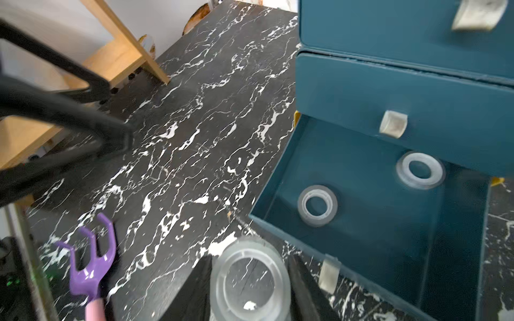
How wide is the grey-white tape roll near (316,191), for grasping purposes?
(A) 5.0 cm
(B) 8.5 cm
(A)

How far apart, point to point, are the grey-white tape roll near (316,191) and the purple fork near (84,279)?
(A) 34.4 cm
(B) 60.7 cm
(A)

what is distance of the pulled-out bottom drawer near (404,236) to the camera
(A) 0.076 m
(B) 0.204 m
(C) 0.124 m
(B)

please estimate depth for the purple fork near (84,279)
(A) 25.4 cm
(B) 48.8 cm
(A)

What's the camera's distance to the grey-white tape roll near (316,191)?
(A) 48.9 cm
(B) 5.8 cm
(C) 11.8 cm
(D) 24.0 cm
(D)

